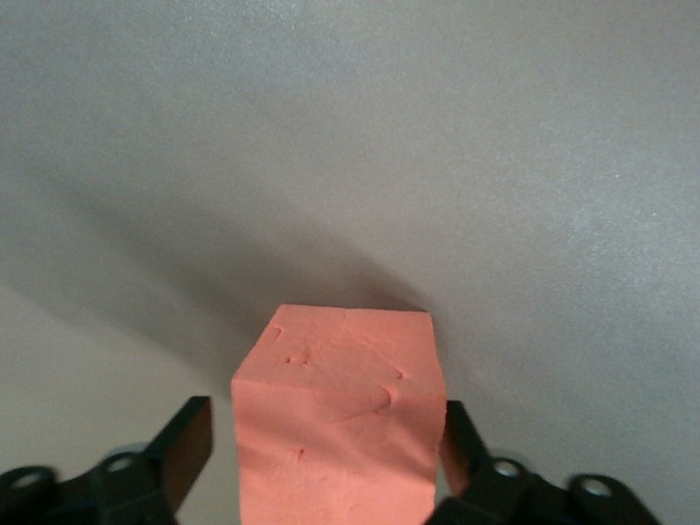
Question: Figure out the three-component gripper-frame offset to the orange block @ (x=340, y=421).
Answer: right 0.7 cm / up 2.5 cm / back 4.8 cm

